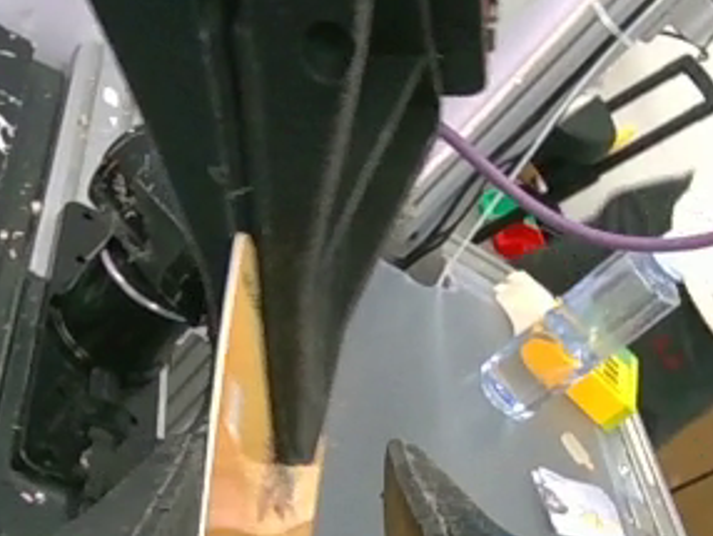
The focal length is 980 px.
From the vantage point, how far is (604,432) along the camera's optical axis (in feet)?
2.783

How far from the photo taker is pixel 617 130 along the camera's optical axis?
6.336 ft

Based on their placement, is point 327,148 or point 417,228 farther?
point 417,228

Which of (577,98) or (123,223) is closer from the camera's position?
(123,223)

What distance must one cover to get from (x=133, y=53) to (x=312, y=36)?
0.028m

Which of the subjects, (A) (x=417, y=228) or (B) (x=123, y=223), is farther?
(A) (x=417, y=228)

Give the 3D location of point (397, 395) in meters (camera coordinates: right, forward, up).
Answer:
(0.028, 0.677, -0.089)

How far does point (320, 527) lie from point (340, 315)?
369 millimetres

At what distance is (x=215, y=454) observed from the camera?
0.142 metres

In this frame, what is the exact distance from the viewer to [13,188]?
56.1 centimetres

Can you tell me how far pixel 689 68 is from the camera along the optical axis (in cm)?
199.3

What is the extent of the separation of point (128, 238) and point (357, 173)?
28.5 cm

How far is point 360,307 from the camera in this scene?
2.364ft

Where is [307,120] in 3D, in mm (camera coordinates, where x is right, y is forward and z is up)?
(-8, 152, 22)

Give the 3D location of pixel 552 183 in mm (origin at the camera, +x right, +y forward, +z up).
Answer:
(377, 1929, 161)

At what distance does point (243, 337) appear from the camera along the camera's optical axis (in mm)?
159

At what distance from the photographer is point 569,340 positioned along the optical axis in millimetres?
735

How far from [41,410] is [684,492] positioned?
2.311m

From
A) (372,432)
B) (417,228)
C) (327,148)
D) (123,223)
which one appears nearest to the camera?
(327,148)

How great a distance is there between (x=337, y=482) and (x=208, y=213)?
1.404 ft

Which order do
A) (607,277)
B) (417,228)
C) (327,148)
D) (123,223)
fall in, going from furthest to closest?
1. (417,228)
2. (607,277)
3. (123,223)
4. (327,148)

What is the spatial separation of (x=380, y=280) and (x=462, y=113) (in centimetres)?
14.5

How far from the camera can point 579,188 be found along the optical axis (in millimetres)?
1957
